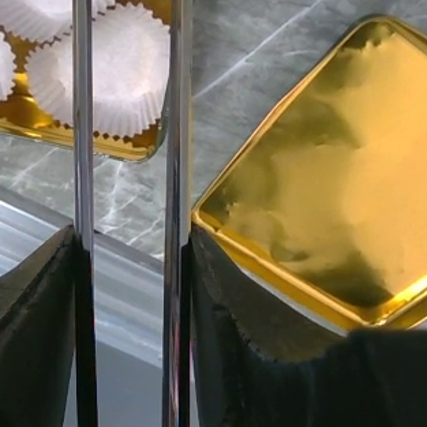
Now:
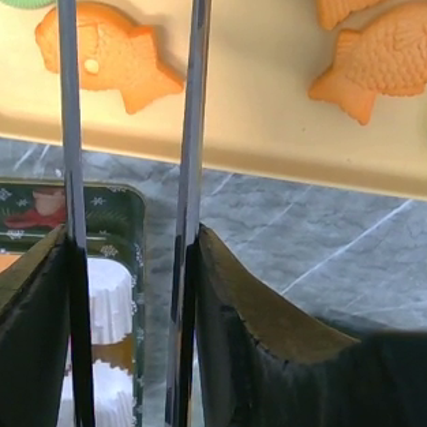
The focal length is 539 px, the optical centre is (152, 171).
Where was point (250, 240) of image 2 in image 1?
out of view
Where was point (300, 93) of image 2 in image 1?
out of view
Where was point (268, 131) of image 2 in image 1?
out of view
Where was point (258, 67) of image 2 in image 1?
out of view
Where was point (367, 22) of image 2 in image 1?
out of view
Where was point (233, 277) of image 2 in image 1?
on the gripper
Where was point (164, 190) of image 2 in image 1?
out of view
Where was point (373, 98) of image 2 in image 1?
out of view
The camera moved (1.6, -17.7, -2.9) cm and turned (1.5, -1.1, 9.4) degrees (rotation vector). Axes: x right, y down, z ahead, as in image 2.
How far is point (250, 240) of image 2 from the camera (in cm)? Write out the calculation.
Match in image 1: out of view, so can't triangulate
Estimated depth ≈ 28.4 cm
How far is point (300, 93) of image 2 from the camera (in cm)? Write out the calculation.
Match in image 1: out of view, so can't triangulate
Estimated depth ≈ 23.7 cm
